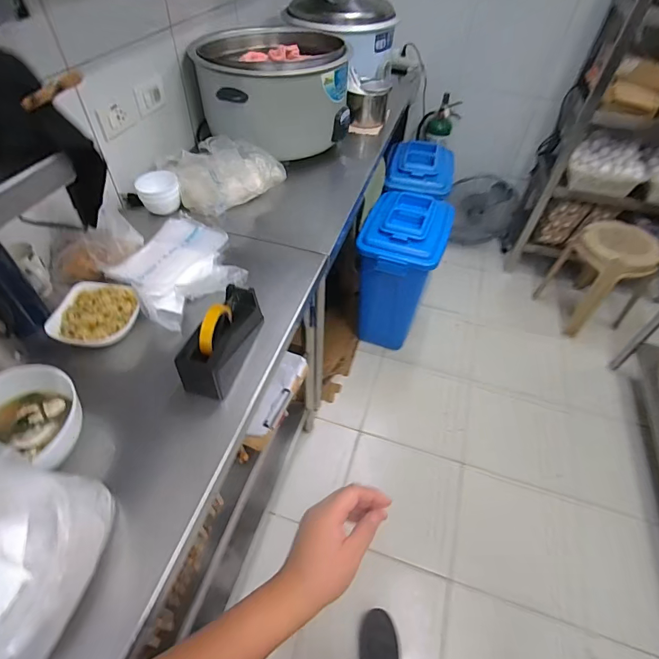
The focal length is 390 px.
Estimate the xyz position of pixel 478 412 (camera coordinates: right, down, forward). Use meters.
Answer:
(0.639, 0.358, 1.710)

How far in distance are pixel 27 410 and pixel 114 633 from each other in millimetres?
353

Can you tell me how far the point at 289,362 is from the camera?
1.062m

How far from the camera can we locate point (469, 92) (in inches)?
77.33

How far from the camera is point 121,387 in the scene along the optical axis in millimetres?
717

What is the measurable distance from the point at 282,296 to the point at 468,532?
1053 millimetres

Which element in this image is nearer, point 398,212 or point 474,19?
point 398,212

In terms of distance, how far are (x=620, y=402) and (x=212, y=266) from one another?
6.410ft

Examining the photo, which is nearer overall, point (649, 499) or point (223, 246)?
point (223, 246)

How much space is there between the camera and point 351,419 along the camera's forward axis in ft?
5.469

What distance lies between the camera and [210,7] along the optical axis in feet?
4.102

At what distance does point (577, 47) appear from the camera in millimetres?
1704

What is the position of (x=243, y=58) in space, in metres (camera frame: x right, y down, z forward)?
(-0.239, -0.748, 1.092)

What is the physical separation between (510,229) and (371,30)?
55.91 inches

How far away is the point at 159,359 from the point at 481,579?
1.278m

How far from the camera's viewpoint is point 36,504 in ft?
1.522

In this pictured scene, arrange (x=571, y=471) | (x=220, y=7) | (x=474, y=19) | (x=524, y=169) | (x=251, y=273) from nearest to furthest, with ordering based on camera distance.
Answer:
(x=251, y=273)
(x=220, y=7)
(x=571, y=471)
(x=474, y=19)
(x=524, y=169)

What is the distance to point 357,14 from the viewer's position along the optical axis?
143.7 centimetres

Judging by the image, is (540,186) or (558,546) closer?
(558,546)

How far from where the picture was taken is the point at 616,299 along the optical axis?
2.086m

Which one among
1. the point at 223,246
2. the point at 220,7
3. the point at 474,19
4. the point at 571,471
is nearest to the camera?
the point at 223,246

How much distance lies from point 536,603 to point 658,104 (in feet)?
6.008

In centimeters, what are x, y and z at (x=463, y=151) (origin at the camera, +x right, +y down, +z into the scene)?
(71.4, -95.3, 214.0)
